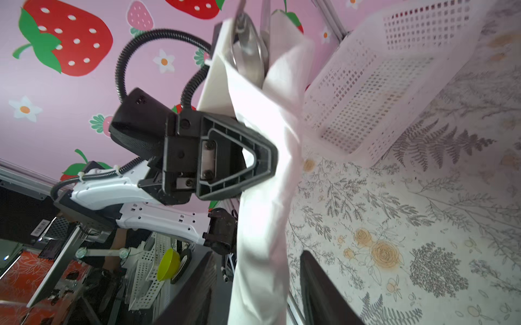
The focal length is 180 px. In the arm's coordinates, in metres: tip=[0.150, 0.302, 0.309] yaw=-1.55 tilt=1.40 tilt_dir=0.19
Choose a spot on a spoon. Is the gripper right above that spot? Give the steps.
Spoon: pixel (248, 53)
Going straight down, the gripper lands at: (263, 265)
Error right in the image ≈ 0.047 m, after correcting for the viewing angle (in raw pixels, the point is left of the landing spot)
Error up in the image ≈ 0.091 m
Image right, in the arm's axes = (cos(yaw), sin(yaw)) = (cos(-1.55), sin(-1.55)) = (0.021, -1.000)
Image up, in the arm's axes = (-sin(yaw), cos(yaw)) = (1.000, 0.021)
Move = error right · image right + error up · image up = 0.047 · (0.021, -1.000) + 0.091 · (1.000, 0.021) = (0.092, -0.045) m
New position = tip + move = (0.150, 0.302) + (0.092, -0.045) = (0.242, 0.257) m
Length of the move = √(0.092² + (-0.045)²) = 0.102 m
Lined up (within 0.02 m)? 0.102 ≥ 0.02, so no
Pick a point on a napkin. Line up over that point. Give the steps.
Napkin: pixel (261, 222)
Going straight down, the gripper lands at: (263, 265)
Error right in the image ≈ 0.010 m
Error up in the image ≈ 0.015 m
Image right, in the arm's axes = (cos(yaw), sin(yaw)) = (cos(-1.55), sin(-1.55)) = (0.021, -1.000)
Image up, in the arm's axes = (-sin(yaw), cos(yaw)) = (1.000, 0.021)
Move = error right · image right + error up · image up = 0.010 · (0.021, -1.000) + 0.015 · (1.000, 0.021) = (0.015, -0.010) m
New position = tip + move = (0.150, 0.302) + (0.015, -0.010) = (0.165, 0.292) m
Length of the move = √(0.015² + (-0.010)²) = 0.018 m
Lined up already (within 0.02 m)? 0.018 < 0.02, so yes
